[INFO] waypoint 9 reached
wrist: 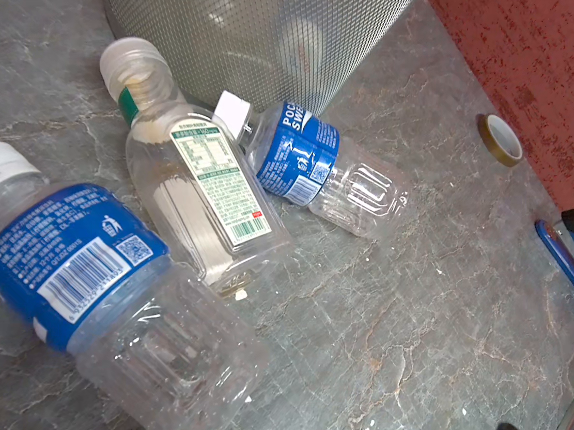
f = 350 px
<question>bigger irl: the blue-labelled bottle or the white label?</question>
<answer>The blue-labelled bottle.</answer>
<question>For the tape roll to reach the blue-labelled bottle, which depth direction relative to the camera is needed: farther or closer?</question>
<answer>Closer.</answer>
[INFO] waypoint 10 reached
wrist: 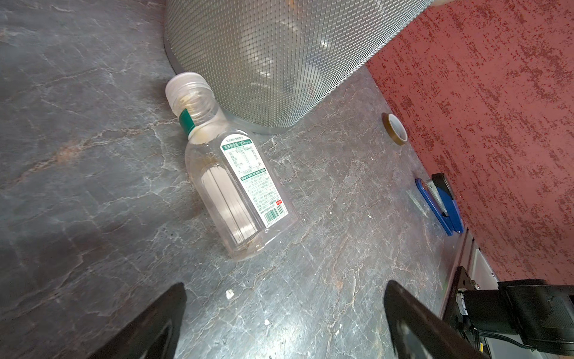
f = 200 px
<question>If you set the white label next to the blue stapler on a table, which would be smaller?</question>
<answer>The white label.</answer>
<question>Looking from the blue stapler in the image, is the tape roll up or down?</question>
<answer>Up.</answer>
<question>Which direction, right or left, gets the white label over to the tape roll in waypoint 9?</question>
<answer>Right.</answer>
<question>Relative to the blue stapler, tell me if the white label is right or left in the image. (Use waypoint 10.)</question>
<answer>Left.</answer>
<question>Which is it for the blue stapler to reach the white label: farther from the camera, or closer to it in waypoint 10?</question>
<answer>Closer.</answer>
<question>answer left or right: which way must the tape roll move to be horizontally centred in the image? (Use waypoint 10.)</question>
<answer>Left.</answer>
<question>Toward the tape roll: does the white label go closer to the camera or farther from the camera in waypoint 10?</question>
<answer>Farther.</answer>
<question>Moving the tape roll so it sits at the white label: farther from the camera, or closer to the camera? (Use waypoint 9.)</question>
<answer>Closer.</answer>
